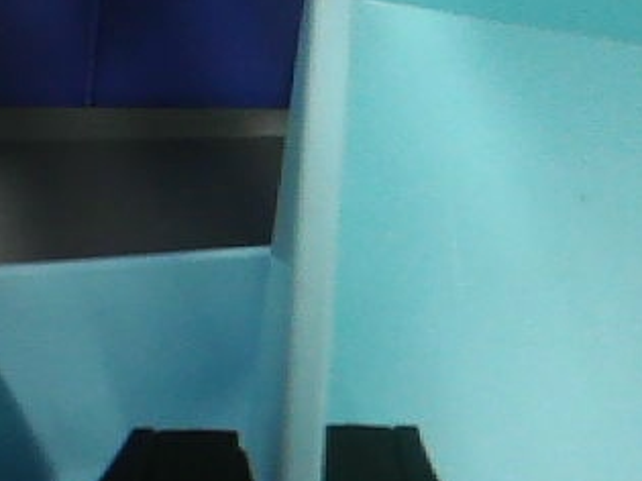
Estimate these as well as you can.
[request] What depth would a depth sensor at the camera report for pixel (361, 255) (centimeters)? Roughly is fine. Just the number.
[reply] 22
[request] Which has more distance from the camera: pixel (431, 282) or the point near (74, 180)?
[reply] point near (74, 180)
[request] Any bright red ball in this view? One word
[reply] No
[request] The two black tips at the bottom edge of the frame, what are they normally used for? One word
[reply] Gripping
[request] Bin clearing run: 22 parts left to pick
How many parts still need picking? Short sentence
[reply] There are 22 parts left to pick.
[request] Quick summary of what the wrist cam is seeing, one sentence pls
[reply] A close-up of smooth light blue walls that look like part of a bin or tray, with a dark grey gap and deep blue area at upper left and two black gripper tips at the bottom.
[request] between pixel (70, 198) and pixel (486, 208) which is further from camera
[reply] pixel (70, 198)
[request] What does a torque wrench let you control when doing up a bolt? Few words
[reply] How tightly it's turned
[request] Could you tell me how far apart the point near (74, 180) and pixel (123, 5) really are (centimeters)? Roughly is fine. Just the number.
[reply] 10
